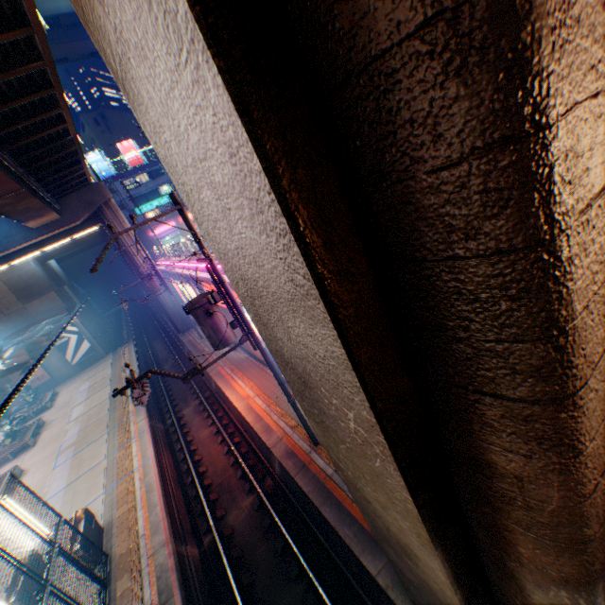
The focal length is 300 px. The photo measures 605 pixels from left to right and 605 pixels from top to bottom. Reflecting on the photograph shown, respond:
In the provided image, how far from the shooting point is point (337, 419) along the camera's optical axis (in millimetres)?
2541

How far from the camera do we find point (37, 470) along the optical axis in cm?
1906

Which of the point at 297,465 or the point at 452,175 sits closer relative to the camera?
the point at 452,175

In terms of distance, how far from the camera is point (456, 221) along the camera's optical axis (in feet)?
3.91

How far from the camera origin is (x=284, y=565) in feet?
31.6

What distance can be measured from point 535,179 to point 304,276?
3.22 feet

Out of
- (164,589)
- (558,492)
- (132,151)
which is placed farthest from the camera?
(132,151)

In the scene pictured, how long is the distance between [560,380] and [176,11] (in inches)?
87.1

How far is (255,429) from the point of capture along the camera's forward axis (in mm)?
13883

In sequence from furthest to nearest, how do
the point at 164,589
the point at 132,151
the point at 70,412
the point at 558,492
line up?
the point at 132,151
the point at 70,412
the point at 164,589
the point at 558,492

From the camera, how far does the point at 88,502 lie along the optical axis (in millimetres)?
14297

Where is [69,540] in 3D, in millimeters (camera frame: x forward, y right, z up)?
(10727, -8263, -8430)

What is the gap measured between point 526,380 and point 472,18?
1402 millimetres

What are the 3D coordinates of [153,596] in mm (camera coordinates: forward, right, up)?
(9266, -4560, -8991)

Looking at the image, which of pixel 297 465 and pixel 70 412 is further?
pixel 70 412

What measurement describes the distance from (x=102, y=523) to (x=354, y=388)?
16538mm

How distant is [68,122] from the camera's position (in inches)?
553

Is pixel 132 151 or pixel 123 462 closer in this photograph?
pixel 123 462

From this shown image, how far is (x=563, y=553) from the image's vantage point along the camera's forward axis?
1.91 m

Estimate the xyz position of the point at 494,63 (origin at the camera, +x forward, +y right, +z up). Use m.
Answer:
(0.91, 0.58, 0.72)

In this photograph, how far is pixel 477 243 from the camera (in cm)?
119

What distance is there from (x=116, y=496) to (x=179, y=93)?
17.7m

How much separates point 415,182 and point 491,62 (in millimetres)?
406
